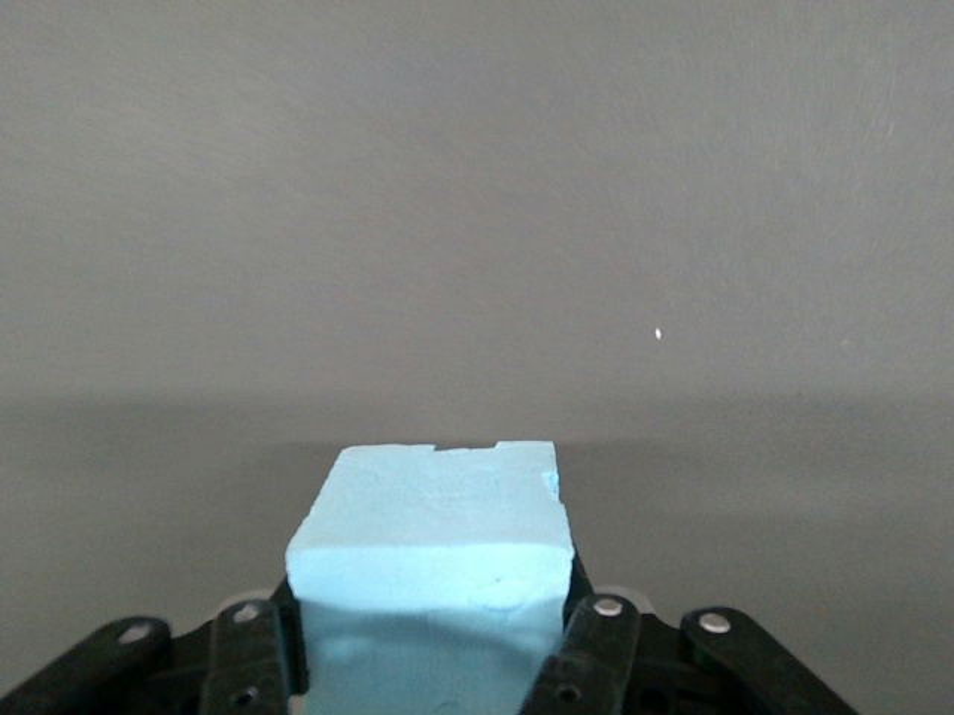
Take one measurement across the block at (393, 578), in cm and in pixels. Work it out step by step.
Physical size ≈ 5.7 cm
Opposite edges: (289, 578), (568, 578)
Apparent size = 568 - 289 = 279 px
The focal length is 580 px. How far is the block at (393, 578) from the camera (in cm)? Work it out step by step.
Distance from the camera = focal length × physical size / apparent size = 580 × 5.7 / 279 = 11.8 cm
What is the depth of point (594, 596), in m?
0.121
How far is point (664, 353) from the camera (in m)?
0.228
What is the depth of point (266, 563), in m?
0.249
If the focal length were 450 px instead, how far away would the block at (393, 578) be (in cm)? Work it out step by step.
Distance from the camera = focal length × physical size / apparent size = 450 × 5.7 / 279 = 9.2 cm
